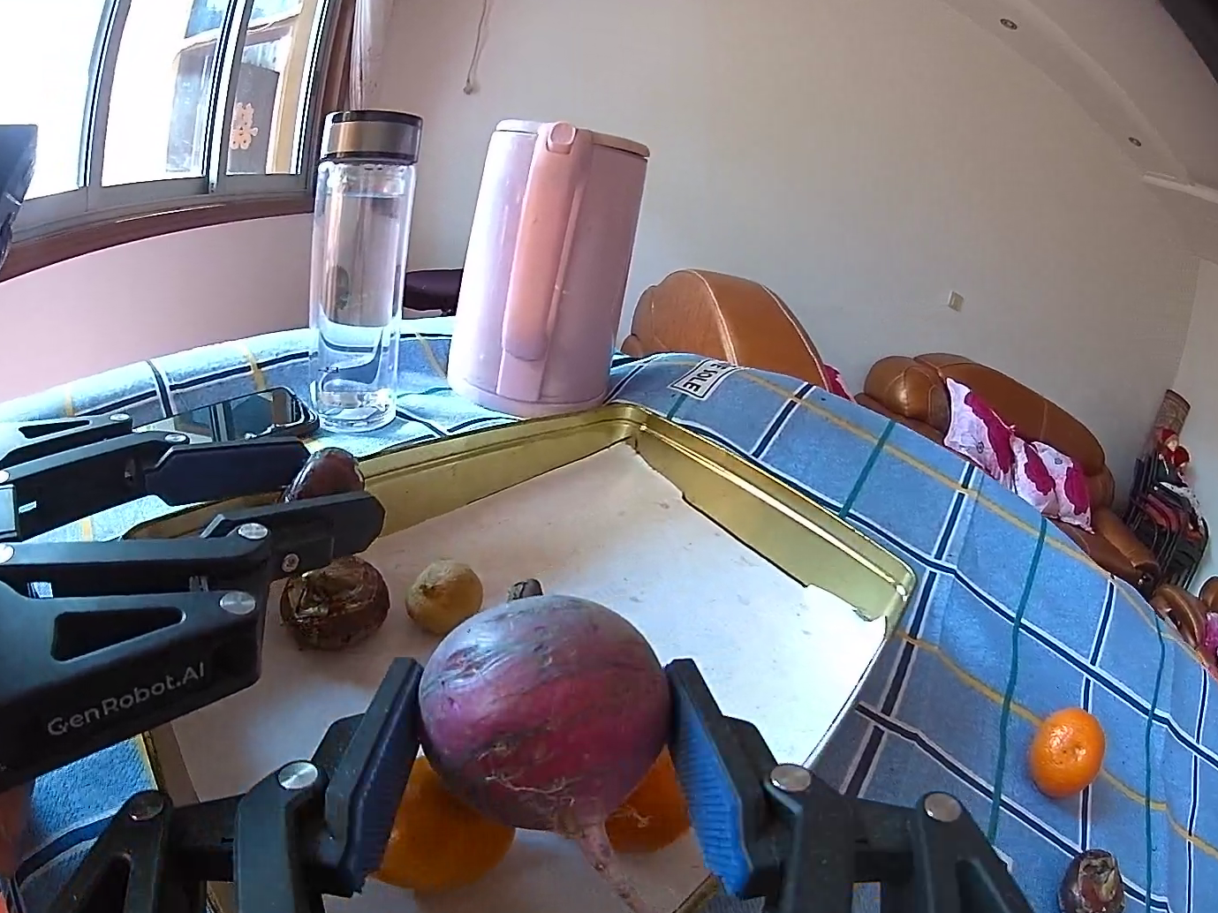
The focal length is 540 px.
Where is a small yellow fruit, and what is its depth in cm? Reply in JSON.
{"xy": [447, 593], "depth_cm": 19.3}
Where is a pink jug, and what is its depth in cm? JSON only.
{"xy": [560, 191], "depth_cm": 27.3}
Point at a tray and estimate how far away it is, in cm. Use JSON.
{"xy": [624, 509], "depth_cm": 29.3}
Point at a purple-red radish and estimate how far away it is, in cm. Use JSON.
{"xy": [545, 701], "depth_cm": 9.0}
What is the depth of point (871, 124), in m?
1.61
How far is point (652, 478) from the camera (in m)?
0.32
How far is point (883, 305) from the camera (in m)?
2.08
